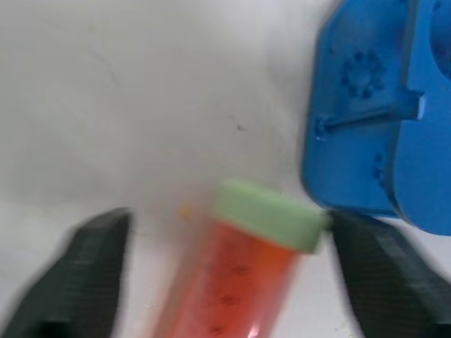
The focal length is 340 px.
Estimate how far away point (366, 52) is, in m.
0.104
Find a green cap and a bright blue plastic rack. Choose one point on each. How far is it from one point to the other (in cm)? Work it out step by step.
Green cap: pixel (267, 215), depth ~ 10.1 cm
Bright blue plastic rack: pixel (389, 104), depth ~ 8.9 cm
Offset across the image ~ 4.3 cm
Depth offset = 10.1 - 8.9 = 1.2 cm
Total distance = sqrt(offset across the image**2 + depth offset**2) = sqrt(4.3**2 + 1.2**2) = 4.5 cm
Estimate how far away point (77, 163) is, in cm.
10.8
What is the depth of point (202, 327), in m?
0.110
